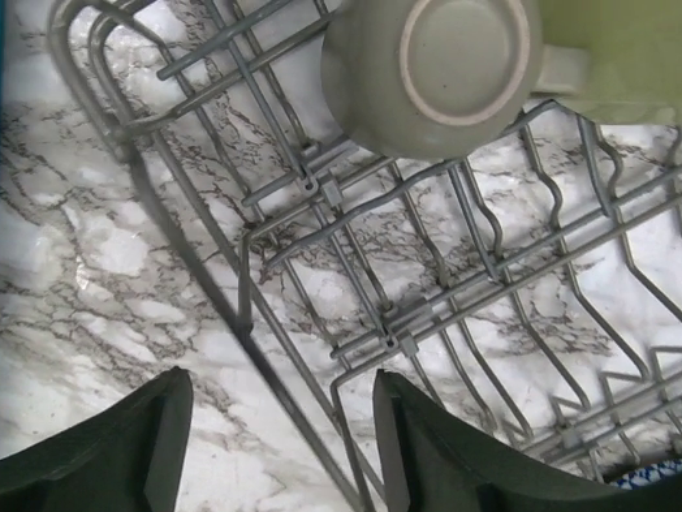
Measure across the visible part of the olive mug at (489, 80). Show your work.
True span ≈ 8.7 cm
Opposite edges: (322, 80), (583, 80)
Apparent span = 583 - 322 = 261 px
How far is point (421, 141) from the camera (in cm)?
15.4
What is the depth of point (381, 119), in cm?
15.5
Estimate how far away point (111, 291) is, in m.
0.23
